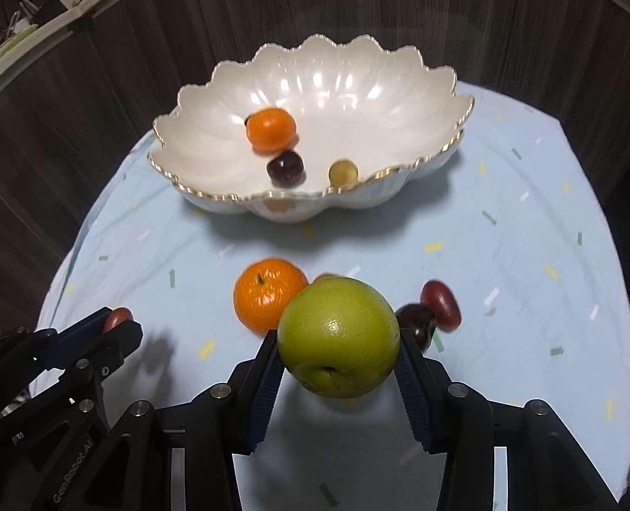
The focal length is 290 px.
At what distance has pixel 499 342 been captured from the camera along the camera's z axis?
0.475 ft

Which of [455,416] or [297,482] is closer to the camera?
[455,416]

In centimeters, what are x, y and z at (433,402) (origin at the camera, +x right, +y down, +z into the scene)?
(3.2, 4.0, 6.6)

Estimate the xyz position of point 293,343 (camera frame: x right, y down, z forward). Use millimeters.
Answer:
(-8, 30, 95)

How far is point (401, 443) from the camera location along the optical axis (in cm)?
12.6

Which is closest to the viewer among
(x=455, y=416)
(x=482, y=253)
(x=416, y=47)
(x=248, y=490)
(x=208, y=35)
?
(x=455, y=416)

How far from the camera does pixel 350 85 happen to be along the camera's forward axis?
0.292m

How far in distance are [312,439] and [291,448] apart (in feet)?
0.044

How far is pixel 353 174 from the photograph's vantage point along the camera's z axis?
8.25 inches

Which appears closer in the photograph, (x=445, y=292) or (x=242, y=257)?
(x=445, y=292)

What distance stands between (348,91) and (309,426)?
12.99 inches

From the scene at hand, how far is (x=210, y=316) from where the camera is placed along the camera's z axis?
18.4cm

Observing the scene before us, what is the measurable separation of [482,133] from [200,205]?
0.285 meters

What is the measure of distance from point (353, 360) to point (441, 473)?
0.341ft

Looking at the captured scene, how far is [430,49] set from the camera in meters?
0.388

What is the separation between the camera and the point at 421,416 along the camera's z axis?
67 mm

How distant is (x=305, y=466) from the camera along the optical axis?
0.126m

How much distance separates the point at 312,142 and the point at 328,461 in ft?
0.854

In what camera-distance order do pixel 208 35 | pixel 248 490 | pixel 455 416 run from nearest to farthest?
pixel 455 416
pixel 248 490
pixel 208 35

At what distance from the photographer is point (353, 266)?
0.191 metres

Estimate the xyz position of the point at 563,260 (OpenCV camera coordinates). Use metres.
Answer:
(0.193, 0.003, 0.161)

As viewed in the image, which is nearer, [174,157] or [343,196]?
[343,196]

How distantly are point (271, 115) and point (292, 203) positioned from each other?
5.12 inches
